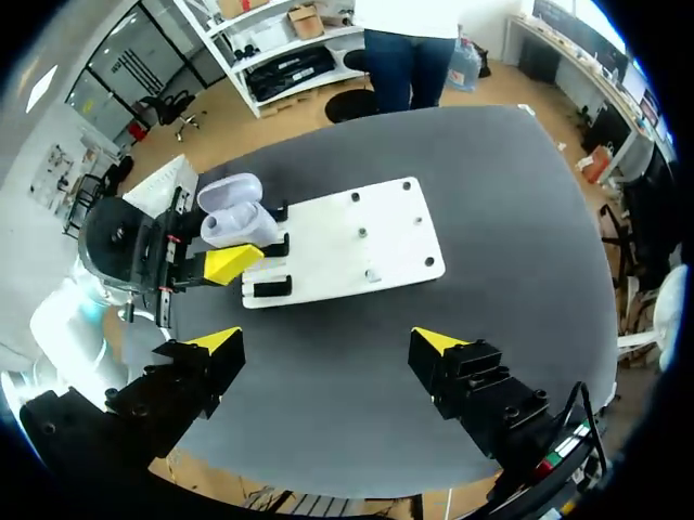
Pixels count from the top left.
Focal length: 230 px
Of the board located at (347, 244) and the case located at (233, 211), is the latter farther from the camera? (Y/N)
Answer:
N
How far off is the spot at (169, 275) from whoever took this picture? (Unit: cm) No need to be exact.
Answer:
It's roughly 15 cm from the lens.
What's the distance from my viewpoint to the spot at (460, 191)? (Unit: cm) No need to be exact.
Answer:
Around 31 cm.
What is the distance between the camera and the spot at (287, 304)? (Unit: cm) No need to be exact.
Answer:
32 cm, roughly.
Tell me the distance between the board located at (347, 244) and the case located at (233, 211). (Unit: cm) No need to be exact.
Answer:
approx 20 cm
